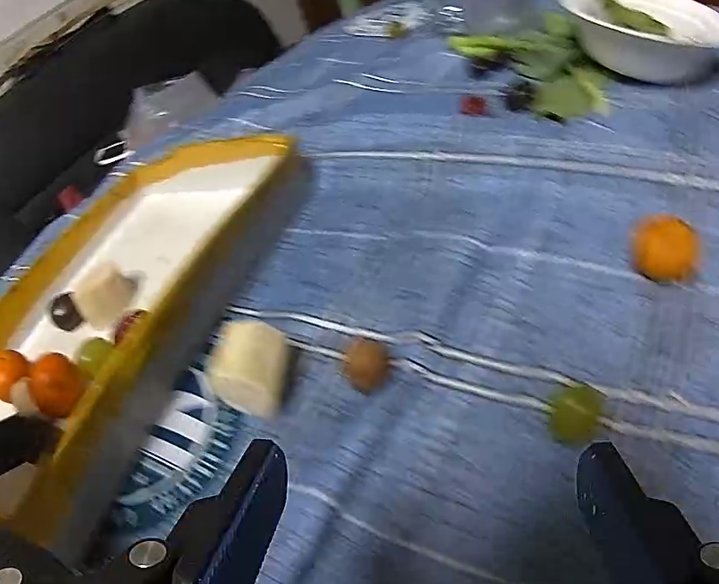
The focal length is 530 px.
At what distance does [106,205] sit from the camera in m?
0.41

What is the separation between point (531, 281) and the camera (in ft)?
0.80

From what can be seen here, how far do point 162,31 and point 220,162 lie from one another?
103.6cm

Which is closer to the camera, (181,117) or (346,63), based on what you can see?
(346,63)

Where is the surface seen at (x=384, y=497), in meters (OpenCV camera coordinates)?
(0.008, 0.078, 0.189)

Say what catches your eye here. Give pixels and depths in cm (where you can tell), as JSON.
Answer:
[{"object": "brown fruit", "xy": [367, 363], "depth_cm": 21.8}, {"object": "white bowl", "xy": [648, 30]}, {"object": "pale chunk", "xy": [250, 366], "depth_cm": 22.3}, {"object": "green grape", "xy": [577, 410], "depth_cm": 16.9}, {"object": "yellow-rimmed white tray", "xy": [232, 240], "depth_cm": 28.9}]

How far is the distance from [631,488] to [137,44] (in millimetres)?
1360

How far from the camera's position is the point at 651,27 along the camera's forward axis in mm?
352

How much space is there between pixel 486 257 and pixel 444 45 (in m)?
0.36

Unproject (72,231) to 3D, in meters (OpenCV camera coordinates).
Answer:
(-0.235, -0.049, 0.381)

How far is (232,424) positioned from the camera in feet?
0.78

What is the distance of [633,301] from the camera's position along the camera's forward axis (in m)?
0.22

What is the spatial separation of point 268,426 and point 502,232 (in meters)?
0.16

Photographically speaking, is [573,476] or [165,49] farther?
[165,49]

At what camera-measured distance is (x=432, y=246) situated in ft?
0.93

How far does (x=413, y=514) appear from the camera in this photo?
180mm

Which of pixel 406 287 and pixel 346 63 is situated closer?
pixel 406 287

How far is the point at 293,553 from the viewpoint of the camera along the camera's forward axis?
0.18 m
